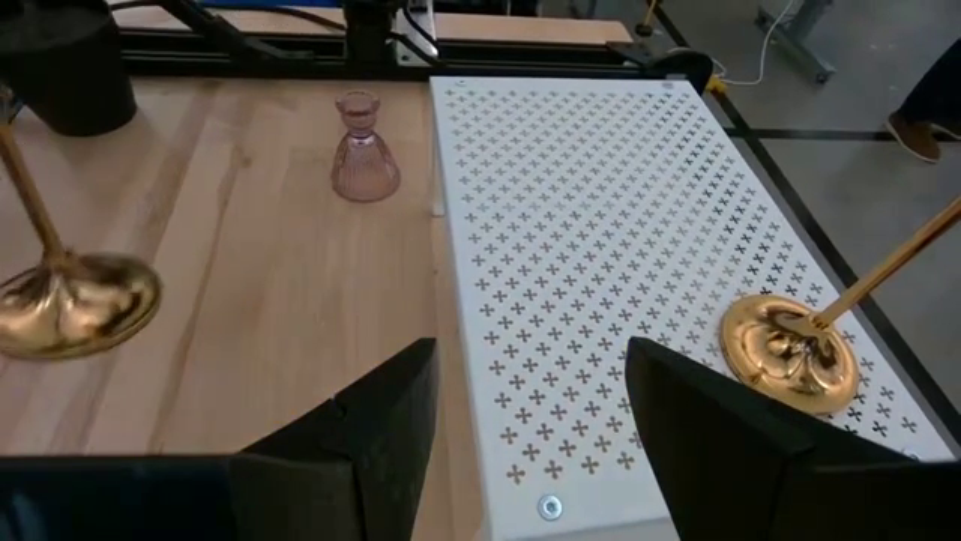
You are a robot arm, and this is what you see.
the thin stem at (898,257) side relative to gripper (left/right) = Right.
end effector approach distance the thin stem at (898,257) = 3.2 inches.
